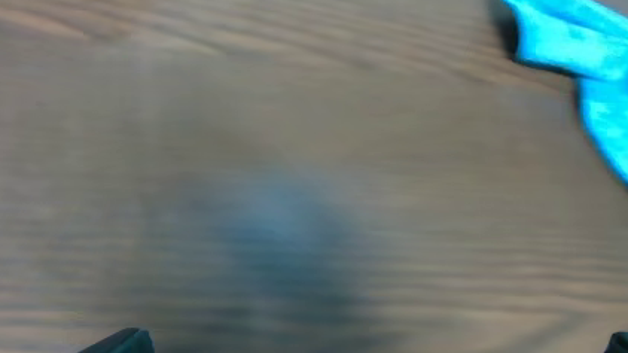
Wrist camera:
the surface at (78, 39) vs the surface at (529, 87) farther: the surface at (529, 87)
distance camera to the surface at (335, 335): 9 inches
distant one of the surface at (270, 213), the surface at (54, 276): the surface at (270, 213)
farther from camera (the surface at (344, 76) vs the surface at (185, 265)): the surface at (344, 76)
the surface at (185, 265) → the surface at (54, 276) length: 2 inches
direct distance the surface at (78, 39)–the surface at (335, 335): 9 inches
